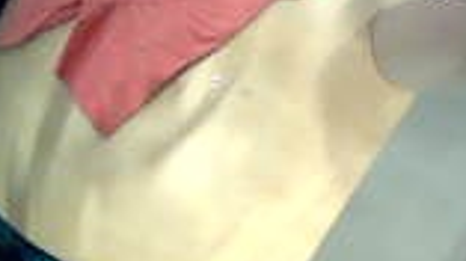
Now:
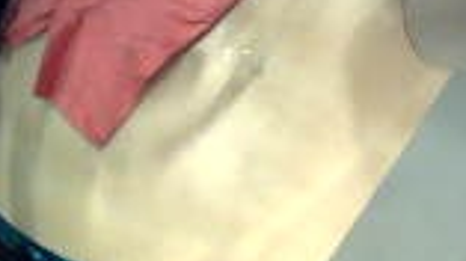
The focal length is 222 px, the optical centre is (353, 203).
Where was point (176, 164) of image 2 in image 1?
[168, 172]
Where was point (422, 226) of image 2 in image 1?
[396, 235]
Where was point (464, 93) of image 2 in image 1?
[433, 109]
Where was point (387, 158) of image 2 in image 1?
[358, 170]
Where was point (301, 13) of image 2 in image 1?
[282, 41]
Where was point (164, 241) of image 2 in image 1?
[153, 244]
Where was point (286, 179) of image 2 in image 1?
[266, 188]
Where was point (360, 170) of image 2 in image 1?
[333, 180]
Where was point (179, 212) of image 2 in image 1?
[169, 216]
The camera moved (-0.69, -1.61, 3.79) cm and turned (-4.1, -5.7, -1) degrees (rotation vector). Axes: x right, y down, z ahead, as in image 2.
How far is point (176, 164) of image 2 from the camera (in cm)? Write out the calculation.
In image 1: (168, 172)
Lens distortion: too large to triangulate
Estimated depth ≈ 21.7 cm
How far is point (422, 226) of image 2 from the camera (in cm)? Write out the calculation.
In image 1: (396, 235)
Lens distortion: small
With the camera's turn undone = (396, 235) rotated by (4.1, 5.7, 1) degrees = (419, 220)
Shift in y = 220 - 226 = -6 px, too small to triangulate
Estimated depth ≈ 79.0 cm
